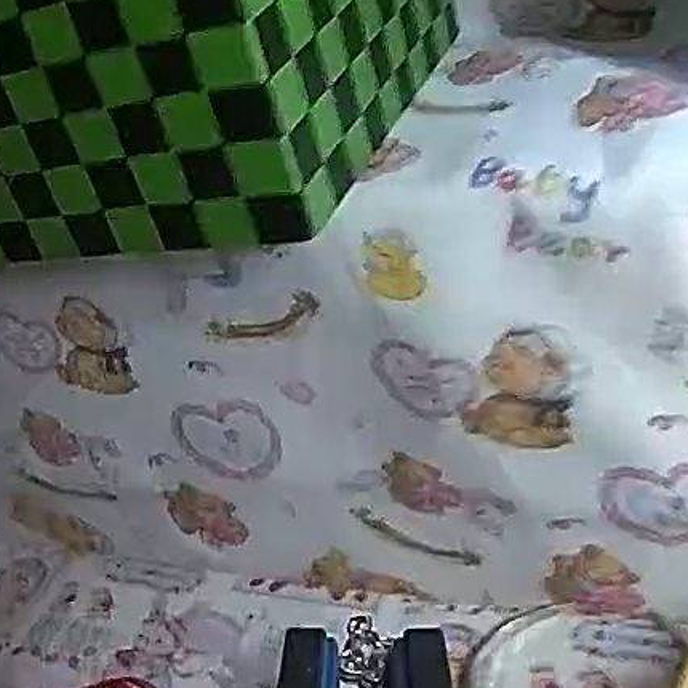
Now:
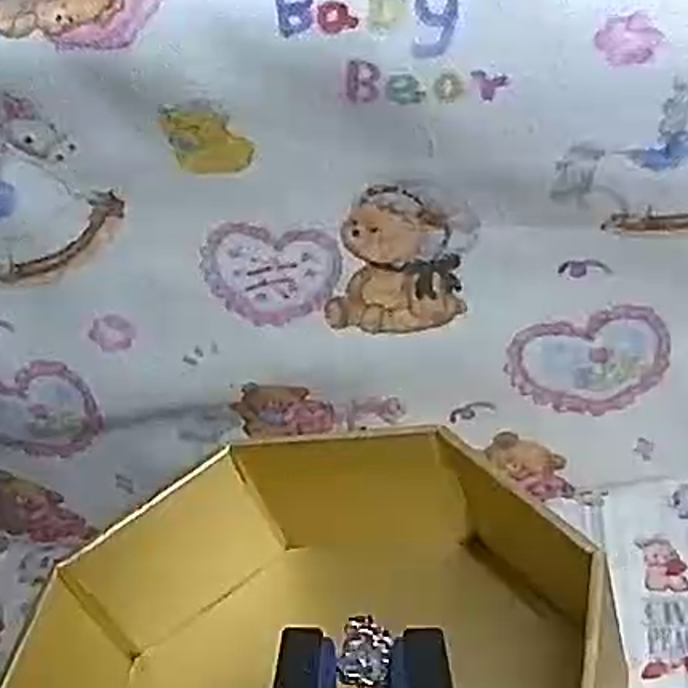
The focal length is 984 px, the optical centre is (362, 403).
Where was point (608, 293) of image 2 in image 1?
out of view
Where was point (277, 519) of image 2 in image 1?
out of view
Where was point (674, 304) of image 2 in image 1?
out of view
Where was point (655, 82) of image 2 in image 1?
out of view
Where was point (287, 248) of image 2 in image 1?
out of view
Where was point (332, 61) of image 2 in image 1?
out of view
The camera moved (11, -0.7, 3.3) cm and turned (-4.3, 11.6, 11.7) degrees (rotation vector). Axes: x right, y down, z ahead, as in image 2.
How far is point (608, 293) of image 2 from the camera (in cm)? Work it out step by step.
In image 1: out of view, so can't triangulate
Estimated depth: about 19.7 cm
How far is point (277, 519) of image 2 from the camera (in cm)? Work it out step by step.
In image 1: out of view, so can't triangulate
Estimated depth: about 23.3 cm
